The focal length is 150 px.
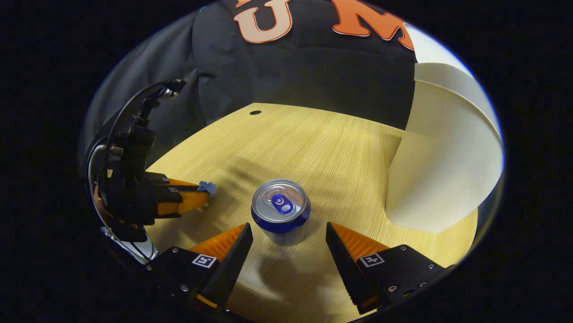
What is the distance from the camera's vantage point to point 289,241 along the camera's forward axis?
153mm

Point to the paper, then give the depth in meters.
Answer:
[207,187], 0.238 meters

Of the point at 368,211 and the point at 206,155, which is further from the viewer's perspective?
the point at 206,155

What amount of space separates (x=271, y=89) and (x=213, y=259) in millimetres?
705

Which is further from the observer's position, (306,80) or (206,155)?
(306,80)

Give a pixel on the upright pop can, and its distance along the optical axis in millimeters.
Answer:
(280, 210), 120 millimeters

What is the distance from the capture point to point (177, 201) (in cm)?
15.9

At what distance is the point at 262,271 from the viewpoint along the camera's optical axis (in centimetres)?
15.1

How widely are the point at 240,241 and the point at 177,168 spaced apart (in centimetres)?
39.2

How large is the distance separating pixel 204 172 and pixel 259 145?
169 mm

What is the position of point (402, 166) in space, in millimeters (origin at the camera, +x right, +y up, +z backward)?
(187, -1, -178)

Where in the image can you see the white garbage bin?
(441, 166)

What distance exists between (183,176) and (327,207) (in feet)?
1.20

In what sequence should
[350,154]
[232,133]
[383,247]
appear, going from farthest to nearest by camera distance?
[232,133] > [350,154] > [383,247]

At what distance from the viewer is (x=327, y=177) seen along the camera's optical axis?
278 mm

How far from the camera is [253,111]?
1.967 ft

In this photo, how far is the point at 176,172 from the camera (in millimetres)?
332

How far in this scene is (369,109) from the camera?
1.404ft

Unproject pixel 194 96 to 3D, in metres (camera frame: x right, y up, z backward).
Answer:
(-0.531, 0.452, -0.602)

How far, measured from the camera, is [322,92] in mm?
483
